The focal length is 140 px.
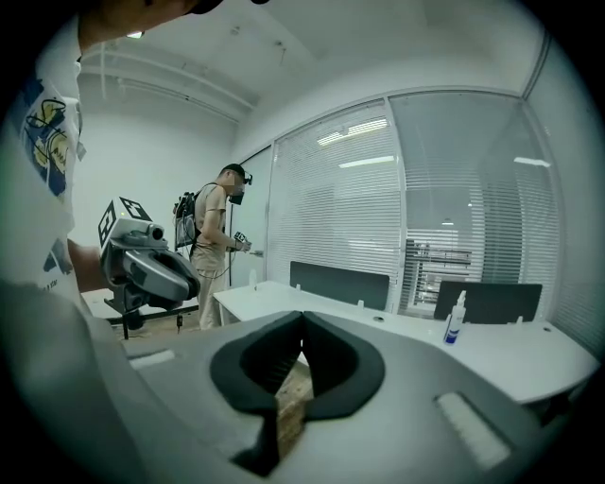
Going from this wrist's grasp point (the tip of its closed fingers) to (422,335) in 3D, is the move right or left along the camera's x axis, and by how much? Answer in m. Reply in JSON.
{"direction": "right", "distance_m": 0.600}

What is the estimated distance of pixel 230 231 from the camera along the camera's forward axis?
2.049m

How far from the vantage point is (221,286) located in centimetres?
116.2

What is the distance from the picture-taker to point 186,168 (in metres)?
1.657

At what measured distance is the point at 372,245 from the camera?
87.7 cm

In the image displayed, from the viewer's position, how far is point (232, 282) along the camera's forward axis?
2.067 m

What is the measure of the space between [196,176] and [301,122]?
172.8 cm

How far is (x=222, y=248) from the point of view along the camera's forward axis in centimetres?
116.0

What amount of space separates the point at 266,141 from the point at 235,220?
3.870 ft

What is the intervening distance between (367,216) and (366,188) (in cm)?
19.5

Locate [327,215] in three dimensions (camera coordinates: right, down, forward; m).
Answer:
(0.189, -0.194, 1.077)

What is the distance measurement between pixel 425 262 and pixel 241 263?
1988 mm

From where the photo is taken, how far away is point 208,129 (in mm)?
1806

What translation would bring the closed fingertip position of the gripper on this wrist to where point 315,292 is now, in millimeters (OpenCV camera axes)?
(104, 361, 980)

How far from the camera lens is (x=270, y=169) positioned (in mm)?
1461

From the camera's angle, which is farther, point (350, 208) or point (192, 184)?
point (192, 184)

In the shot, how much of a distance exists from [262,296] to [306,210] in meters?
0.776

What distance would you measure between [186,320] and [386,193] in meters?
2.657

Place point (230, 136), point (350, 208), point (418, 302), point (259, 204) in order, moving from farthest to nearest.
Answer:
point (230, 136)
point (259, 204)
point (350, 208)
point (418, 302)

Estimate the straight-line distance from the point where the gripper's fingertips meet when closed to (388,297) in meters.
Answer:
0.933

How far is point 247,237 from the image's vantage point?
1.763 m

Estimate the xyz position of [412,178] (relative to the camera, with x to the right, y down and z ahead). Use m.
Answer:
(0.686, -0.389, 0.722)

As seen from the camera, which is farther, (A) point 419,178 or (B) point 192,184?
(B) point 192,184

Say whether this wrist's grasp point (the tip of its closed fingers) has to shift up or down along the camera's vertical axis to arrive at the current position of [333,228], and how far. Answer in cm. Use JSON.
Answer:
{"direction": "up", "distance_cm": 14.3}

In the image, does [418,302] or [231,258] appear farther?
[231,258]

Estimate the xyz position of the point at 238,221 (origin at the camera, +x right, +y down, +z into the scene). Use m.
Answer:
(-0.910, -0.264, 1.911)

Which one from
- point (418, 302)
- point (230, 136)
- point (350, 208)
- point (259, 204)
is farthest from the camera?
point (230, 136)
